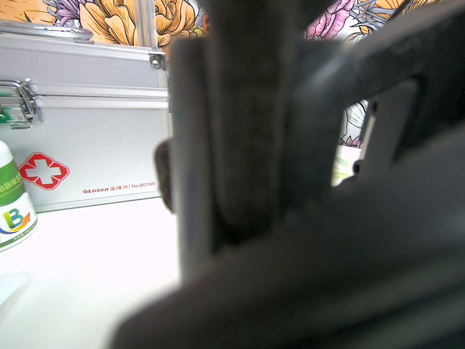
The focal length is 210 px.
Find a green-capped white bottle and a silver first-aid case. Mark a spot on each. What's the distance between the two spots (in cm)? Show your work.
Green-capped white bottle: at (4, 225), depth ≈ 18.1 cm
Silver first-aid case: at (71, 97), depth ≈ 19.7 cm
Gap in the image plane ≈ 12.0 cm
Depth gap = 19.7 - 18.1 = 1.6 cm
Total distance = √(gap in the image plane² + depth gap²) = √(12.0² + 1.6²) = 12.1 cm
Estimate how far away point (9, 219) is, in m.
0.184
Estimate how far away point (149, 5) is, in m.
0.589
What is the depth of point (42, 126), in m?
0.197
